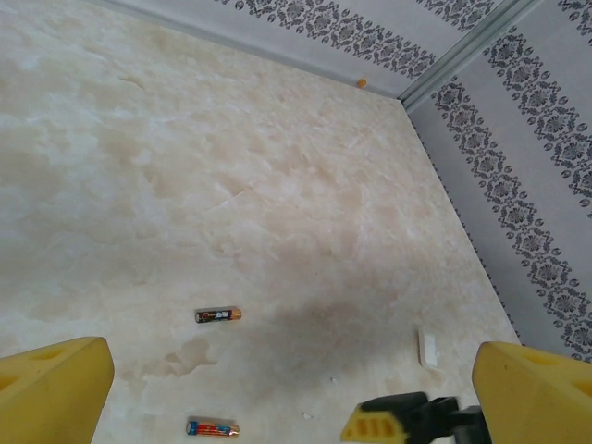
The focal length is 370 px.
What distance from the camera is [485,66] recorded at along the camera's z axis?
74.7 centimetres

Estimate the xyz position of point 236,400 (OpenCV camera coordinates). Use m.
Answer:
(-0.047, 0.154, 0.317)

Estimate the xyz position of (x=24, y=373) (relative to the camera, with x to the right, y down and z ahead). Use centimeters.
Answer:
(-5.2, 2.9, 7.1)

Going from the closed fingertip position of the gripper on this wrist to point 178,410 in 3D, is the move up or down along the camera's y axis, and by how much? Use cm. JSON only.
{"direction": "down", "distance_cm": 11.4}

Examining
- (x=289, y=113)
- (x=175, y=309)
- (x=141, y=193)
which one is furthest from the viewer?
(x=289, y=113)

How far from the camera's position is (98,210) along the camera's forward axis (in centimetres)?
32.5

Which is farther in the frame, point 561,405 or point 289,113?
point 289,113

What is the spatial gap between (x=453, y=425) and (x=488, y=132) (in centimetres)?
68.3

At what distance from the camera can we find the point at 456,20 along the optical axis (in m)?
0.705

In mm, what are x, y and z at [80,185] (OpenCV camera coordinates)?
(-189, -36, 326)

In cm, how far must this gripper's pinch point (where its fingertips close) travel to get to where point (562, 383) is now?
5.7

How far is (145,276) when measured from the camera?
323 millimetres

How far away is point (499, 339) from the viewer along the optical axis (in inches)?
23.62

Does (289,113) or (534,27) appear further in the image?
(534,27)

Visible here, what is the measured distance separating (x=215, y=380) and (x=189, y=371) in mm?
25

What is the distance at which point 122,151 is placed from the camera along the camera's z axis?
36.6 centimetres

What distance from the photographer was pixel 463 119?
787mm

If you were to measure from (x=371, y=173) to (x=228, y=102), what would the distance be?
263mm

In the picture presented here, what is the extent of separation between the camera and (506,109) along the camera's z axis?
2.359ft

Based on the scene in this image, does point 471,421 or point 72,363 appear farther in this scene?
point 471,421

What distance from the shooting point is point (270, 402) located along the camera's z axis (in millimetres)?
334

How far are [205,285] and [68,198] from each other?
143mm

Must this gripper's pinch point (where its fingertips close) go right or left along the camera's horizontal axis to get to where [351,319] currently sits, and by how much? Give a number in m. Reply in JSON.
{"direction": "right", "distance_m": 0.073}

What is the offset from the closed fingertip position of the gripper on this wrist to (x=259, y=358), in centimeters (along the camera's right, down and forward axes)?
(-3.0, 9.4, 25.5)

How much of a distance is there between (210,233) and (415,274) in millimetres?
330

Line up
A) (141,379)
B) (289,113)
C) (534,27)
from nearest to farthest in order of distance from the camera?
(141,379) → (289,113) → (534,27)

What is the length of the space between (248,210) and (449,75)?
63.5 centimetres
